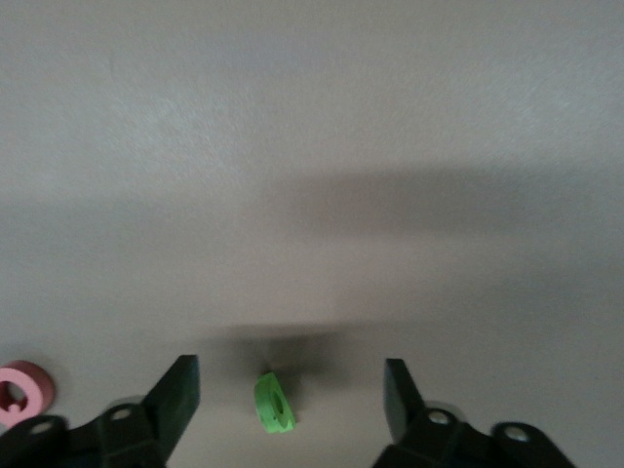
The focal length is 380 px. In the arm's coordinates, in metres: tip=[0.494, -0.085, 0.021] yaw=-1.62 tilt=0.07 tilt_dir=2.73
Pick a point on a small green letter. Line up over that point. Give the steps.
Small green letter: pixel (274, 402)
Going straight down, the gripper lands at: (296, 352)
Gap right in the image ≈ -0.010 m
Gap up in the image ≈ -0.022 m
Image right, in the arm's axes = (cos(yaw), sin(yaw)) = (cos(-1.62), sin(-1.62)) = (-0.049, -0.999)
Image up, in the arm's axes = (-sin(yaw), cos(yaw)) = (0.999, -0.049)
Move = gap right × image right + gap up × image up = -0.010 × (-0.049, -0.999) + (-0.022) × (0.999, -0.049) = (-0.021, 0.011) m
New position = tip + move = (0.494, -0.085) + (-0.021, 0.011) = (0.473, -0.074) m
Distance to move = √((-0.021)² + 0.011²) = 0.024 m
Lined up before the move (within 0.02 m)? 0.024 ≥ 0.02, so no
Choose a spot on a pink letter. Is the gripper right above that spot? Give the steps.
Pink letter: pixel (20, 390)
Going straight down, the gripper lands at: (296, 352)
Gap right in the image ≈ -0.146 m
Gap up in the image ≈ -0.020 m
Image right, in the arm's axes = (cos(yaw), sin(yaw)) = (cos(-1.62), sin(-1.62)) = (-0.049, -0.999)
Image up, in the arm's axes = (-sin(yaw), cos(yaw)) = (0.999, -0.049)
Move = gap right × image right + gap up × image up = -0.146 × (-0.049, -0.999) + (-0.020) × (0.999, -0.049) = (-0.013, 0.147) m
New position = tip + move = (0.494, -0.085) + (-0.013, 0.147) = (0.481, 0.062) m
Distance to move = √((-0.013)² + 0.147²) = 0.148 m
Lined up (within 0.02 m)? 0.148 ≥ 0.02, so no
